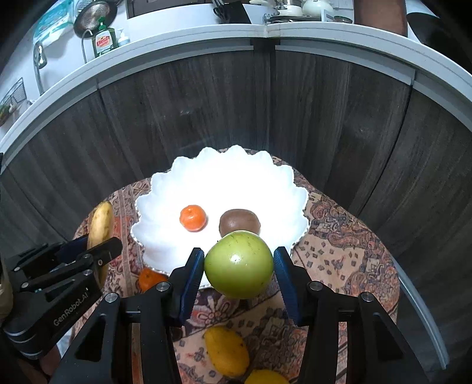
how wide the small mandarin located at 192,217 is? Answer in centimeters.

4.8 cm

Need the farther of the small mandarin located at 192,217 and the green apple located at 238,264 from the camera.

the small mandarin

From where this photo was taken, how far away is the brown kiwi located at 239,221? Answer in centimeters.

26.5 cm

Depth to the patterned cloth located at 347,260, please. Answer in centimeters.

25.2 cm

